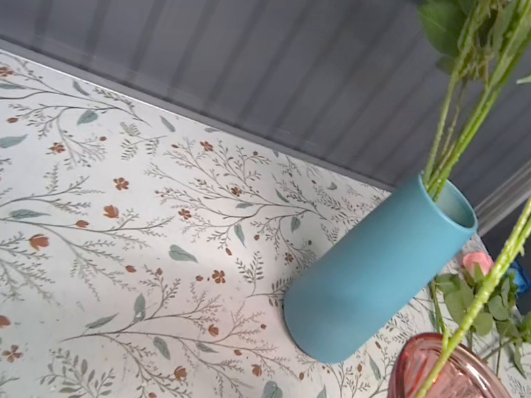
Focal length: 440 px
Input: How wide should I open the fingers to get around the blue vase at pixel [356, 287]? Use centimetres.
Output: Roughly 8.3 centimetres
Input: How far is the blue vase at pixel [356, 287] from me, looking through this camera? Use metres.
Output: Roughly 0.421 metres
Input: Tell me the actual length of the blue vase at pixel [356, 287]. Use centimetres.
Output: Roughly 22.2 centimetres
